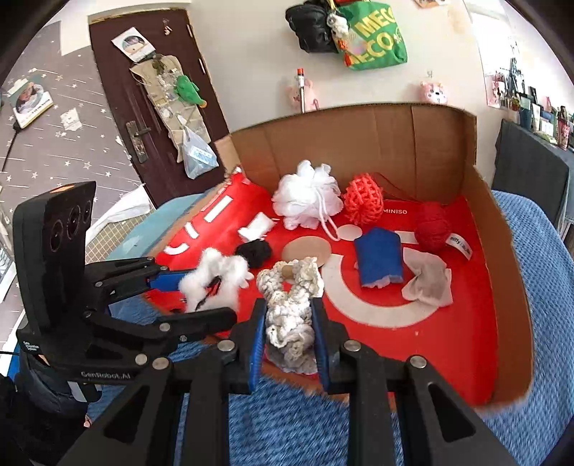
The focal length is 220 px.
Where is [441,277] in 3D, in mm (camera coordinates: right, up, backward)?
(140, -26, -164)

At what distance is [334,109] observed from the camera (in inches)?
9.24

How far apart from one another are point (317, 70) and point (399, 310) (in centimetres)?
130.3

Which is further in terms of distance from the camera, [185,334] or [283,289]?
[283,289]

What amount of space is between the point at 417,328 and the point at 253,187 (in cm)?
32.9

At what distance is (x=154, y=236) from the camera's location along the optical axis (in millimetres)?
471

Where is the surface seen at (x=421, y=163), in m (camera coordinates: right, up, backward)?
(0.170, 0.109, -0.227)

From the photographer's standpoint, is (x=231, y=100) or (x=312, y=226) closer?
(x=312, y=226)

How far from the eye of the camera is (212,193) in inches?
12.59

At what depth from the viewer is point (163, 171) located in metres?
1.096

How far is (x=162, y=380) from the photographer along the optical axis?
5.6 cm

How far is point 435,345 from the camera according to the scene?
0.430 feet

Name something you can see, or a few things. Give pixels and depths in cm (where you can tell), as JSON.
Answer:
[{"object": "plush", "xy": [215, 276], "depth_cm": 17.0}, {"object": "blue folded cloth", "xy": [379, 258], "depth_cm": 20.1}, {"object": "white mesh pouf", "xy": [307, 199]}, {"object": "grey sock", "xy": [427, 283], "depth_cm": 16.4}, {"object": "blue blanket", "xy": [287, 430], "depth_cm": 12.1}, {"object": "orange net ball", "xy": [362, 199]}]

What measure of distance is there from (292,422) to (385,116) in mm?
322

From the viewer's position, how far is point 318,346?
3.49 inches

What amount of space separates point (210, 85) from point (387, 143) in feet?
5.288

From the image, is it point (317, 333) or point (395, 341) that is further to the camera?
point (395, 341)

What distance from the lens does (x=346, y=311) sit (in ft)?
0.602
